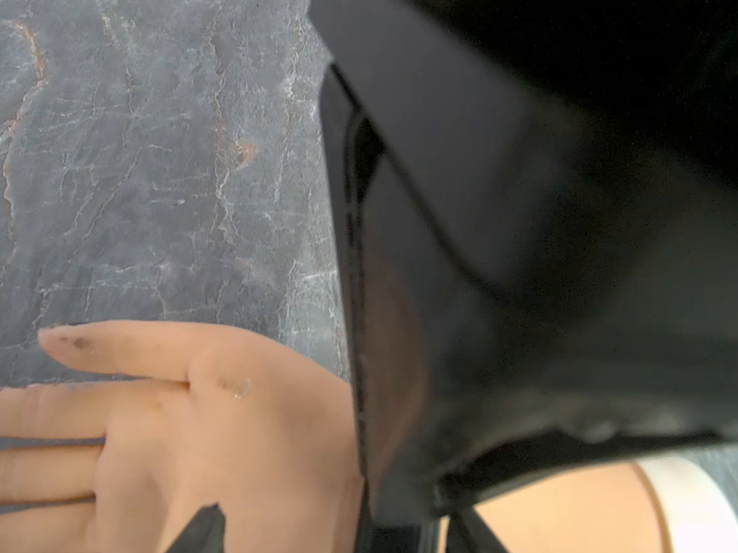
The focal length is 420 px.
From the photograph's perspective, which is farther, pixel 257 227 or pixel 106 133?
pixel 106 133

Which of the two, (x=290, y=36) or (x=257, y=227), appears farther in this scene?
(x=290, y=36)

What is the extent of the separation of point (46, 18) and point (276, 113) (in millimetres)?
199

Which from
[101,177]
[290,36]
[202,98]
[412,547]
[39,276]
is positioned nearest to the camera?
[412,547]

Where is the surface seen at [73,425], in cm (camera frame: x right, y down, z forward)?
(-9.4, 4.5, 12.5)

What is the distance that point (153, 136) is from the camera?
24.6cm

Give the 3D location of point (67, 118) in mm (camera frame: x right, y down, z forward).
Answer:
(-189, -93, 248)

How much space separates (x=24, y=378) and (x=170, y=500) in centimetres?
11.7

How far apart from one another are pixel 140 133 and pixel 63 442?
18.2 centimetres

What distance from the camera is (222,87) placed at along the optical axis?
268 mm

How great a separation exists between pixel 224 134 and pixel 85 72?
0.372 ft

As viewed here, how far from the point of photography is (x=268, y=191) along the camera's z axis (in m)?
0.233

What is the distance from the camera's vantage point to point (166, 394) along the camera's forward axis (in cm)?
12.9

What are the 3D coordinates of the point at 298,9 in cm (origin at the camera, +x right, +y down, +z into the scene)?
(-5.3, -18.2, 30.9)

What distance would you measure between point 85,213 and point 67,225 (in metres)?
0.011

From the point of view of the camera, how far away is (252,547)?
0.370ft

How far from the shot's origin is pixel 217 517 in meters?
0.086

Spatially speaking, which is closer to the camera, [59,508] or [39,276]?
[59,508]

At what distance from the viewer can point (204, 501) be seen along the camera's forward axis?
0.118 metres

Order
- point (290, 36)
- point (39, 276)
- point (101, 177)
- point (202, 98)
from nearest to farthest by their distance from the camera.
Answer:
1. point (39, 276)
2. point (101, 177)
3. point (202, 98)
4. point (290, 36)

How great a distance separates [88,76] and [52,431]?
0.781 ft

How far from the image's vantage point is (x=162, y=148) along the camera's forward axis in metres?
0.243

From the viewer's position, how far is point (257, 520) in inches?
4.56
